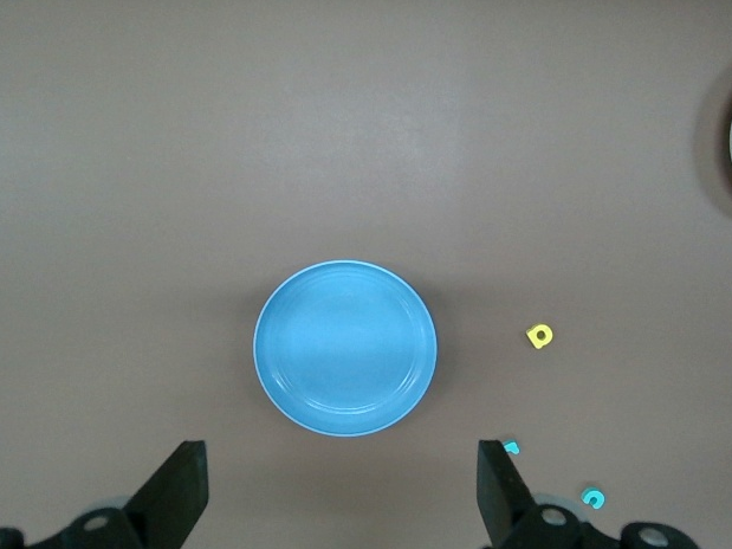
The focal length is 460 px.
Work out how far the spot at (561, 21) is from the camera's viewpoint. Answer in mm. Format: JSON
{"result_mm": 471}

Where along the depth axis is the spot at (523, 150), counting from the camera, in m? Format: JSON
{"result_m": 0.489}

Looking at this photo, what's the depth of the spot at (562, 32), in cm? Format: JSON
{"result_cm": 47.2}

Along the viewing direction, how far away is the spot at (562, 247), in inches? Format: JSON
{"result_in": 19.8}

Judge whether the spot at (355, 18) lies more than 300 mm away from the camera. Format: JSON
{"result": true}

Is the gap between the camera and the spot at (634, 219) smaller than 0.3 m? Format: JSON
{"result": false}

